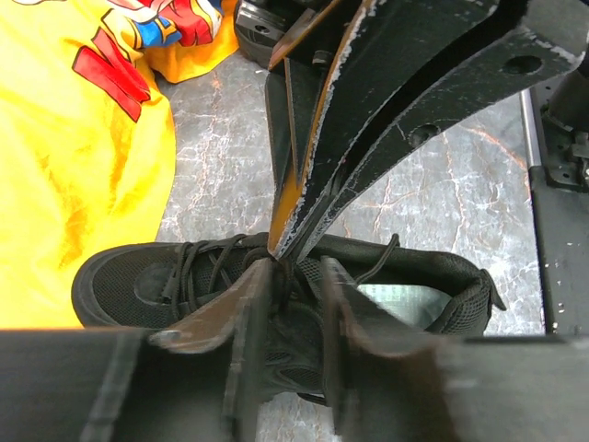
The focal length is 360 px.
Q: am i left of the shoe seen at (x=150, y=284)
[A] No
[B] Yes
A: [A]
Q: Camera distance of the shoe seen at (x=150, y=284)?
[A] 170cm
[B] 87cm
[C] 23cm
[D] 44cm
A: [C]
